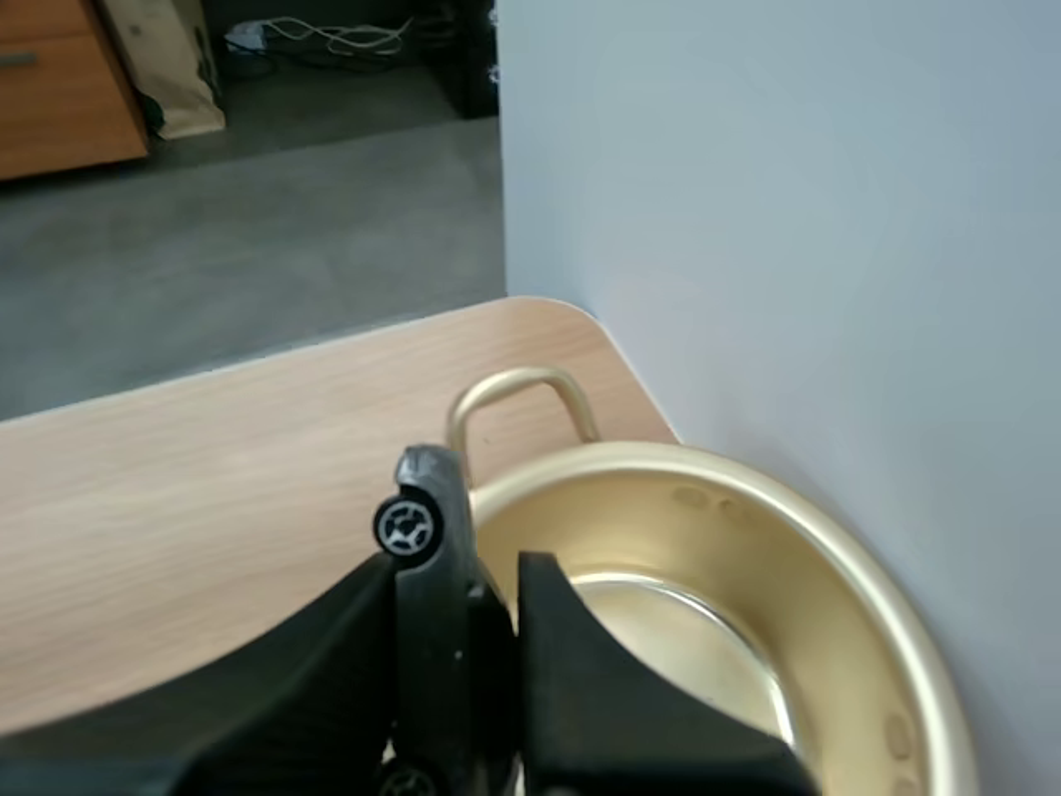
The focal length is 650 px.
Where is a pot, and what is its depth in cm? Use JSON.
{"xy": [708, 567], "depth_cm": 24.2}
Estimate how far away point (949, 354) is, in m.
0.165
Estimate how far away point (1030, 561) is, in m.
0.160
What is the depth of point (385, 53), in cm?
216.5
